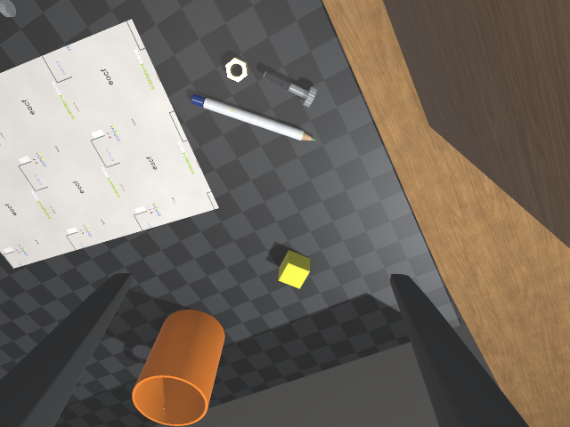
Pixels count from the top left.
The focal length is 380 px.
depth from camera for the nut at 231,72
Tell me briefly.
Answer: Around 14.7 inches.
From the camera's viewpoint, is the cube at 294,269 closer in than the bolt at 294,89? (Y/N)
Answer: N.
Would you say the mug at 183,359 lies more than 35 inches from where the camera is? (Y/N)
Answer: N.
